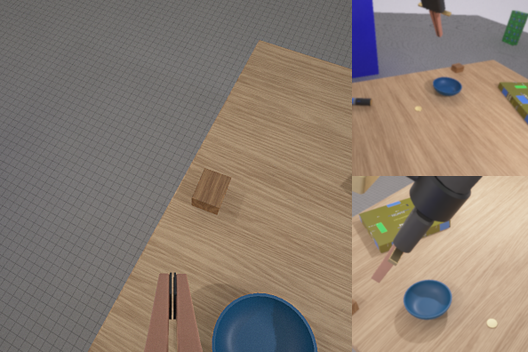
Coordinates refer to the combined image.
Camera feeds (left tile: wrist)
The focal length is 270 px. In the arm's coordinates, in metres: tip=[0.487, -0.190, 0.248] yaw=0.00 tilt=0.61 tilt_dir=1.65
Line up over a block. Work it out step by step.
Block: pixel (210, 191)
Spot straight below the gripper: (179, 295)
Gap right in the image ≈ 0.038 m
Gap up in the image ≈ 0.117 m
Image right, in the arm's axes = (cos(yaw), sin(yaw)) = (cos(0.00), sin(0.00)) = (1.000, 0.000)
Image up, in the arm's axes = (-sin(yaw), cos(yaw)) = (0.000, 1.000)
Move = gap right × image right + gap up × image up = 0.038 × (1.000, 0.000) + 0.117 × (0.000, 1.000) = (0.038, 0.117) m
New position = tip + move = (0.487, -0.190) + (0.038, 0.117) = (0.525, -0.073) m
Length of the move = √(0.038² + 0.117²) = 0.123 m
Already lined up (within 0.02 m)? 0.123 ≥ 0.02, so no
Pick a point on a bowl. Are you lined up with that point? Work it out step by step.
Bowl: pixel (265, 350)
Spot straight below the gripper: (179, 295)
Gap right in the image ≈ 0.090 m
Gap up in the image ≈ -0.056 m
Image right, in the arm's axes = (cos(yaw), sin(yaw)) = (cos(0.00), sin(0.00)) = (1.000, 0.000)
Image up, in the arm's axes = (-sin(yaw), cos(yaw)) = (0.000, 1.000)
Move = gap right × image right + gap up × image up = 0.090 × (1.000, 0.000) + (-0.056) × (0.000, 1.000) = (0.090, -0.056) m
New position = tip + move = (0.487, -0.190) + (0.090, -0.056) = (0.577, -0.246) m
Length of the move = √(0.090² + (-0.056)²) = 0.106 m
Lined up (within 0.02 m)? 0.106 ≥ 0.02, so no
